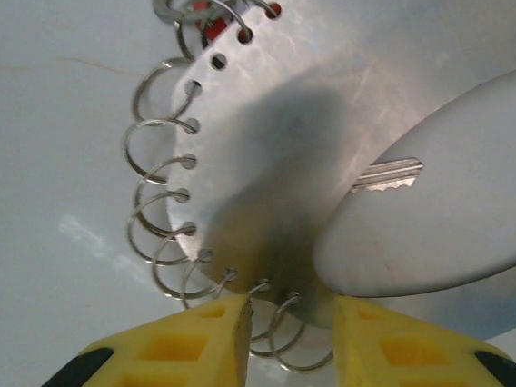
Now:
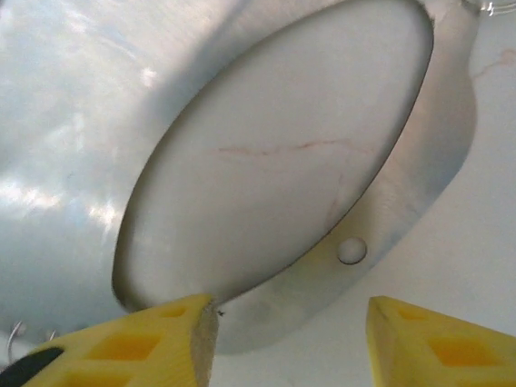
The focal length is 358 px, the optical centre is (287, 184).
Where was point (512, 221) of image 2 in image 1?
out of view
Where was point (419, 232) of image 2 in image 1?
out of view
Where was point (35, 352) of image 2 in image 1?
on the gripper
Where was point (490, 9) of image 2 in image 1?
out of view
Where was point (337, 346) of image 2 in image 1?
out of view
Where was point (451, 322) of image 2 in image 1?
on the gripper
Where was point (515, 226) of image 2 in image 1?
out of view
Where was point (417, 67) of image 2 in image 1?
out of view
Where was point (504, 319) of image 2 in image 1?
out of view
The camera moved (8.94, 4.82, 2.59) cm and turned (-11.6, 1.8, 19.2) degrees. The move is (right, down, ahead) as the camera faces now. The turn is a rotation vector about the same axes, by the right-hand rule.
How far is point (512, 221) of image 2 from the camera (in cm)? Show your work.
Same point in image 1: out of view, so can't triangulate
Estimated depth ≈ 10.9 cm
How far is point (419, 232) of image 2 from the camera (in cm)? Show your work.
Same point in image 1: out of view, so can't triangulate
Estimated depth ≈ 10.9 cm
